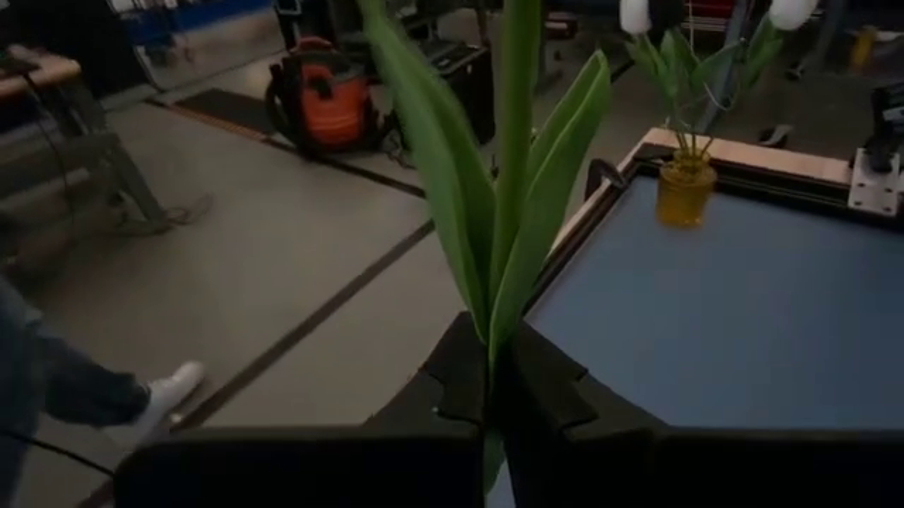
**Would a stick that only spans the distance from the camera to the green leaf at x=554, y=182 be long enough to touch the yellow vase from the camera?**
no

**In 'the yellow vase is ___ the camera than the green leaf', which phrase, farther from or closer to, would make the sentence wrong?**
closer to

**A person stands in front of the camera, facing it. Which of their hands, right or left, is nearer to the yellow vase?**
left

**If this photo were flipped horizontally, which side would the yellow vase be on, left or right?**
left

